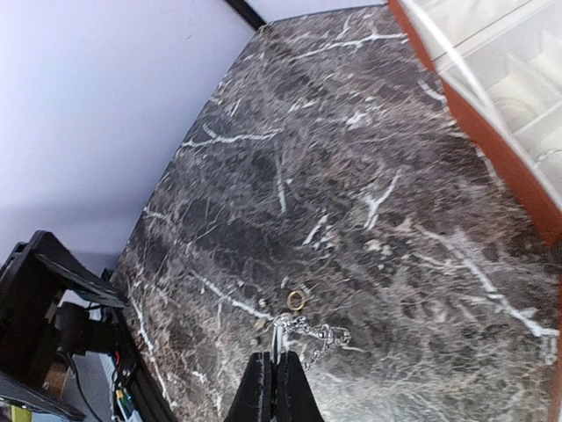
The depth of the spot at 183,74 is 61.9 centimetres.
From the viewpoint of this photo, the spot at 212,252 is 41.5 centimetres away.
Out of the spot at 354,342 and the spot at 77,312, the one further from the camera is the spot at 77,312.
From the camera's viewpoint, the closer of the spot at 302,317 and the spot at 64,275 is the spot at 64,275.
In this image, the depth of the spot at 189,368 is roughly 35.5 centimetres.
